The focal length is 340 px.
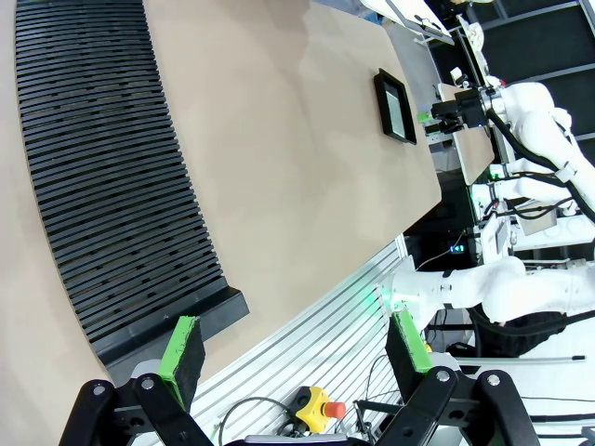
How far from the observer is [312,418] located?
61.5 cm

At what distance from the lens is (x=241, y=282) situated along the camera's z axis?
442 mm

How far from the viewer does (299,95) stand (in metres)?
0.581

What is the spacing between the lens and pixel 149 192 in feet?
1.124

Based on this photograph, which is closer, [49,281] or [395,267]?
[49,281]

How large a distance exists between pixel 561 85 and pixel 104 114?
4.874 m

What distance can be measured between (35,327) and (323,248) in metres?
0.444

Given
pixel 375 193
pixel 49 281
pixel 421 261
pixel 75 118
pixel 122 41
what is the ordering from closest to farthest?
pixel 49 281
pixel 75 118
pixel 122 41
pixel 375 193
pixel 421 261

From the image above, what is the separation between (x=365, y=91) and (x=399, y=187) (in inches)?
9.82

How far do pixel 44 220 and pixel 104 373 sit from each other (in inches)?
6.55

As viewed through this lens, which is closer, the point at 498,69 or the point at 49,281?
the point at 49,281

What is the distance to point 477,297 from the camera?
844mm

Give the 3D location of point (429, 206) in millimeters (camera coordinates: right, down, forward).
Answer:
(383, -62, 929)

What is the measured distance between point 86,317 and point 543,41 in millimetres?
4985

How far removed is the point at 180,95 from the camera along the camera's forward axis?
1.338ft

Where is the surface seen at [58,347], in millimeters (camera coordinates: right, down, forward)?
(-229, 115, 252)

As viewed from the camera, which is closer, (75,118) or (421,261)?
(75,118)

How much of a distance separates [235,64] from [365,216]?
1.266 ft

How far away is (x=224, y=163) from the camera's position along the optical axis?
0.449 m

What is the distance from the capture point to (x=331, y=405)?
62.9 cm

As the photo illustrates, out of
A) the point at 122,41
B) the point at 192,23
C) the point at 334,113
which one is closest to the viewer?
the point at 122,41

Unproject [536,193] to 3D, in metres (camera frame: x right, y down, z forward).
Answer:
(1.426, -0.204, 1.647)

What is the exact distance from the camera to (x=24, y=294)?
238mm
